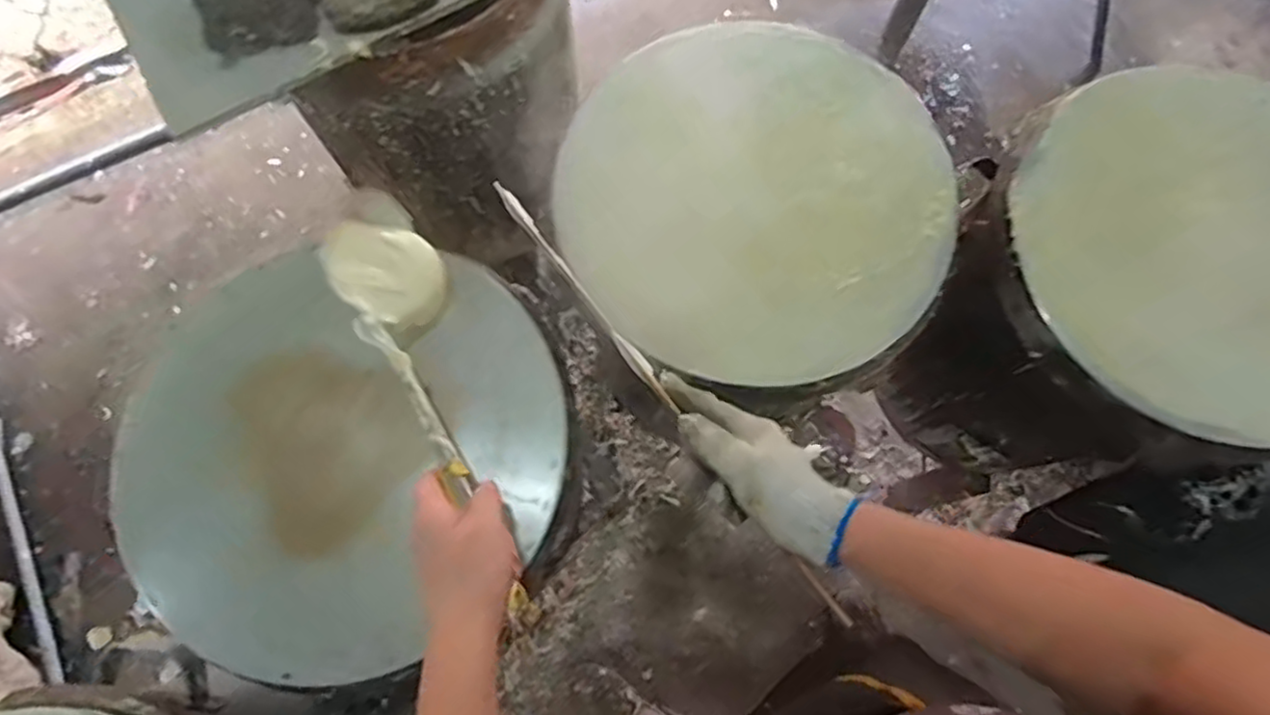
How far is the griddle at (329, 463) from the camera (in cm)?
65.0
